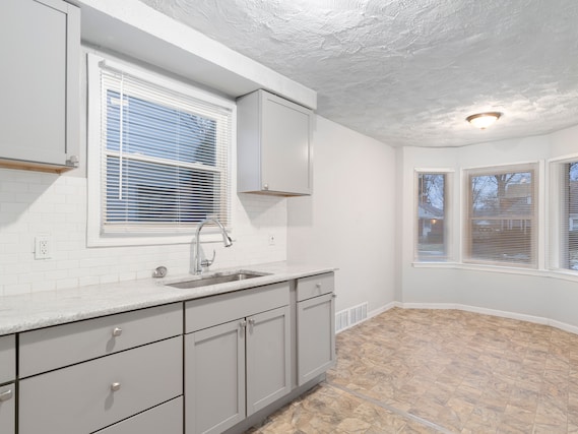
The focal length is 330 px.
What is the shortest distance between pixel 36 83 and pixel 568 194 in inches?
212

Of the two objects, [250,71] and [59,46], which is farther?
[250,71]

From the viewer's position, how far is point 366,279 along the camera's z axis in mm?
4453

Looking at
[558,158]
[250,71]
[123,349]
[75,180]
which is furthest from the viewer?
[558,158]

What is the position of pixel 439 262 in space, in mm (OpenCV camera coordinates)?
(2317, 702, 5005)

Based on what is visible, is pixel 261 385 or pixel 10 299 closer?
pixel 10 299

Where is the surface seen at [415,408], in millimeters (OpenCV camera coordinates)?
(917, 1376, 2351)

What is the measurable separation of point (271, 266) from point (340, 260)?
141 centimetres

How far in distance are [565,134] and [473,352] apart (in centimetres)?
294

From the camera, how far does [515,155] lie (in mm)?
4470

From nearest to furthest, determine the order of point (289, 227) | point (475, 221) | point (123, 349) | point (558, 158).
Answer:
1. point (123, 349)
2. point (289, 227)
3. point (558, 158)
4. point (475, 221)

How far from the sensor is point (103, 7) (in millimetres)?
1736

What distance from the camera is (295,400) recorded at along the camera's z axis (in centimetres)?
248

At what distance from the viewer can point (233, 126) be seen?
279 cm

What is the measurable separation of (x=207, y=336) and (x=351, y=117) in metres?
2.82

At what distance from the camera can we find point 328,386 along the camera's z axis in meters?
2.67

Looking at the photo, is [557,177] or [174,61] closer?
[174,61]

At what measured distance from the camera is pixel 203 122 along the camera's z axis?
2.62 meters

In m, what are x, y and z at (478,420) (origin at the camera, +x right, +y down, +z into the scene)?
(1.29, 1.38, 2.20)

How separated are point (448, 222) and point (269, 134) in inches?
143

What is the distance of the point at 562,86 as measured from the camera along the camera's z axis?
9.17ft

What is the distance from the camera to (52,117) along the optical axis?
1608mm

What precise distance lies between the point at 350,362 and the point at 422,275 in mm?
2429
